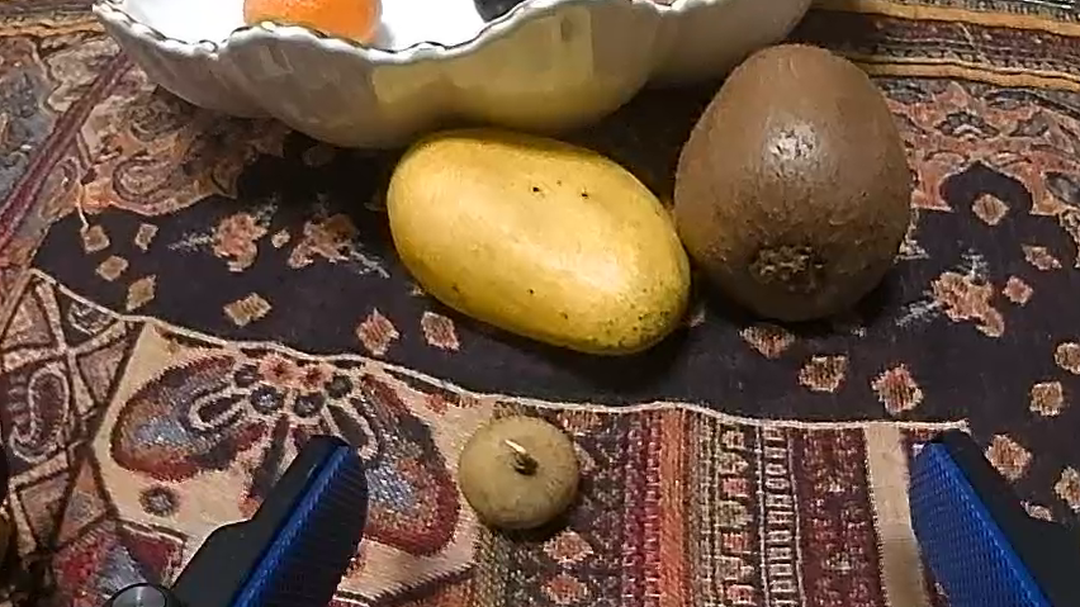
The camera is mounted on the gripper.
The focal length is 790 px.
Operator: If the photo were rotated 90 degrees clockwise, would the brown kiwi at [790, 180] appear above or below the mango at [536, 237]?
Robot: below
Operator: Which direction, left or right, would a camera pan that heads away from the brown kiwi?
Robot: left
